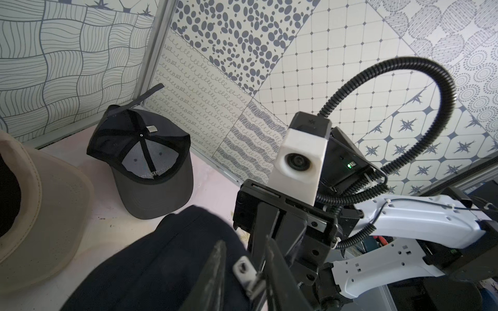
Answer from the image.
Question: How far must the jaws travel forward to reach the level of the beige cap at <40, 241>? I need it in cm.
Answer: 12.0 cm.

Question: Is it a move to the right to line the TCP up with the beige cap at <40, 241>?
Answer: No.

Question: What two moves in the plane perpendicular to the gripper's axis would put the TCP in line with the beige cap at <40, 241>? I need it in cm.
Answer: Left: 31.8 cm / down: 15.2 cm.

